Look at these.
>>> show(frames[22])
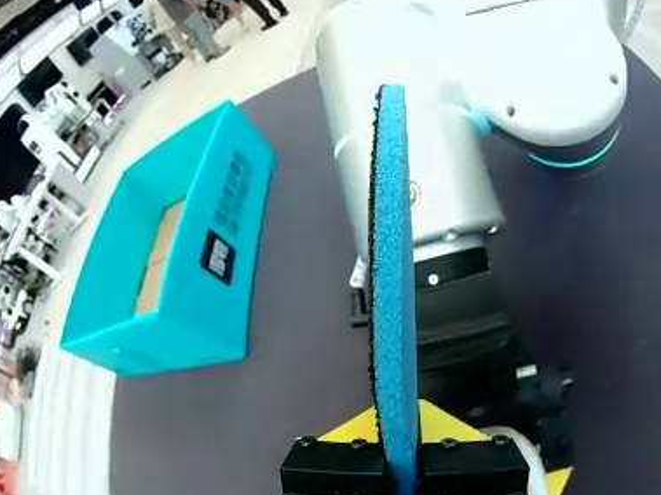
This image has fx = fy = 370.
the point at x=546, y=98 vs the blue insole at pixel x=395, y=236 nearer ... the blue insole at pixel x=395, y=236
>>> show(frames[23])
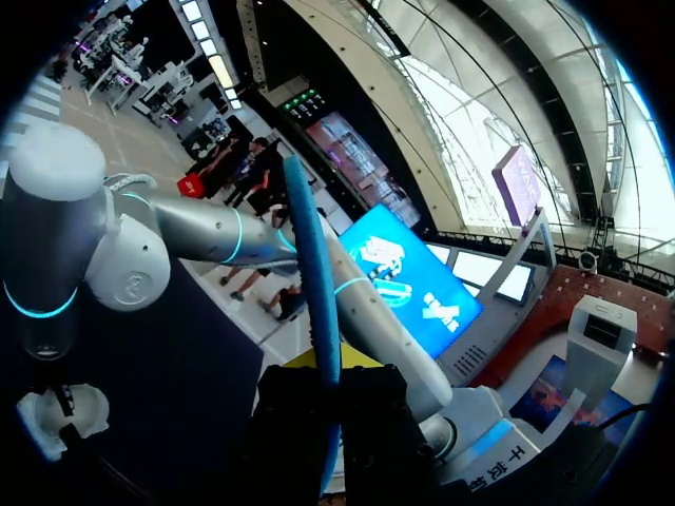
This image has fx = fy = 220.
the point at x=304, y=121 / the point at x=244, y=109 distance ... 213 centimetres
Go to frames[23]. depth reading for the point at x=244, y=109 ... 559 centimetres
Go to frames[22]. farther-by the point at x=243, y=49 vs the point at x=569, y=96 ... 393 centimetres
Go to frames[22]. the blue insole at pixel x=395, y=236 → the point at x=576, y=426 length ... 27 centimetres
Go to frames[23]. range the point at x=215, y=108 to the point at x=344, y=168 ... 458 centimetres
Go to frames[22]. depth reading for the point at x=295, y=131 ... 66 centimetres
